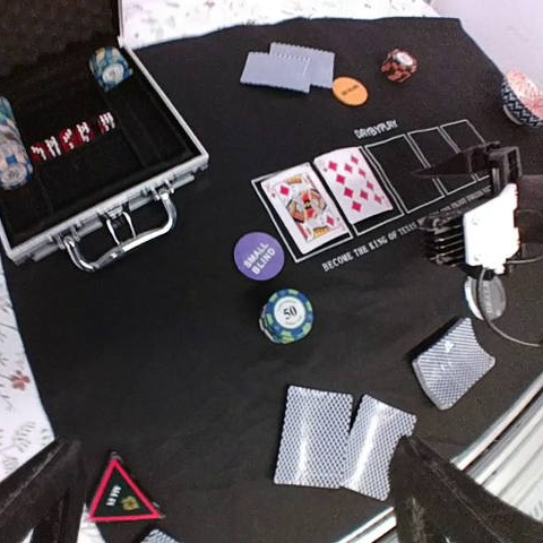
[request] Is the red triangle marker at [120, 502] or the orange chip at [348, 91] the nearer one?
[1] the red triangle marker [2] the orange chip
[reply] [1]
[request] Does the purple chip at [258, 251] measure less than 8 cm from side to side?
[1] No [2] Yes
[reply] [2]
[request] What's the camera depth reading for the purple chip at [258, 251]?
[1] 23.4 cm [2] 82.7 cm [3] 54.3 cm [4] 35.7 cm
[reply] [4]
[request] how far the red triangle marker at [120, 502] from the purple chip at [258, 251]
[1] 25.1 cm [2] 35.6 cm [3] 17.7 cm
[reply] [1]
